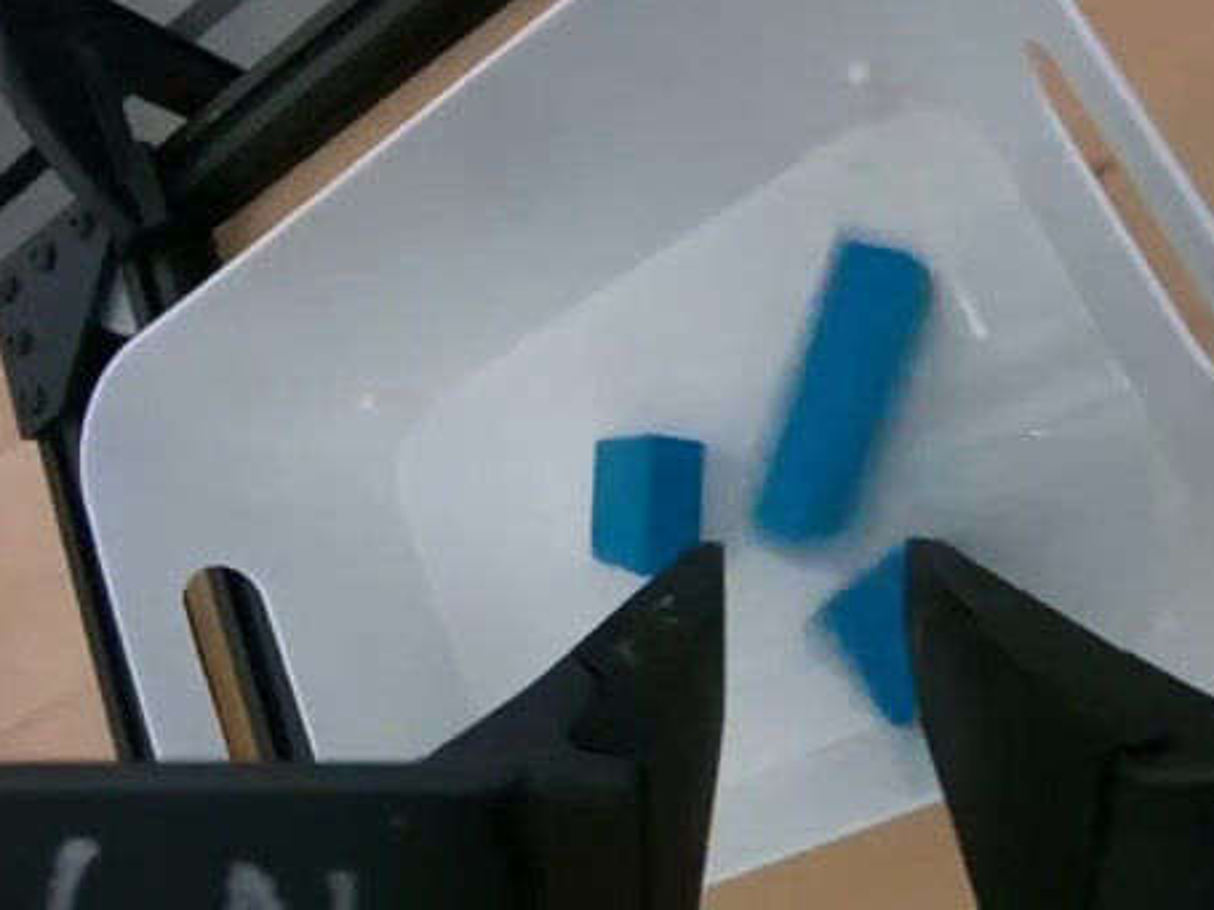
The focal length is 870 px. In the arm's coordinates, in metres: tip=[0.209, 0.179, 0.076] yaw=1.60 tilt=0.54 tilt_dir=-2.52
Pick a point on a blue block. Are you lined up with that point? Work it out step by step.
Blue block: at (647, 495)
Spot straight below the gripper: (901, 557)
Gap right in the image ≈ -0.056 m
Gap up in the image ≈ 0.015 m
Image right, in the arm's axes = (cos(yaw), sin(yaw)) = (cos(1.60), sin(1.60)) = (-0.029, 1.000)
Image up, in the arm's axes = (-sin(yaw), cos(yaw)) = (-1.000, -0.029)
Move = gap right × image right + gap up × image up = -0.056 × (-0.029, 1.000) + 0.015 × (-1.000, -0.029) = (-0.013, -0.056) m
New position = tip + move = (0.209, 0.179) + (-0.013, -0.056) = (0.196, 0.123) m
Distance to move = √((-0.013)² + (-0.056)²) = 0.057 m
Lined up (within 0.02 m)? 0.057 ≥ 0.02, so no
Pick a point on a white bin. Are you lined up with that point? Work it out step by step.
White bin: at (534, 292)
Spot straight below the gripper: (901, 557)
Gap right in the image ≈ -0.085 m
Gap up in the image ≈ 0.065 m
Image right, in the arm's axes = (cos(yaw), sin(yaw)) = (cos(1.60), sin(1.60)) = (-0.029, 1.000)
Image up, in the arm's axes = (-sin(yaw), cos(yaw)) = (-1.000, -0.029)
Move = gap right × image right + gap up × image up = -0.085 × (-0.029, 1.000) + 0.065 × (-1.000, -0.029) = (-0.063, -0.087) m
New position = tip + move = (0.209, 0.179) + (-0.063, -0.087) = (0.146, 0.092) m
Distance to move = √((-0.063)² + (-0.087)²) = 0.107 m
Lined up (within 0.02 m)? 0.107 ≥ 0.02, so no
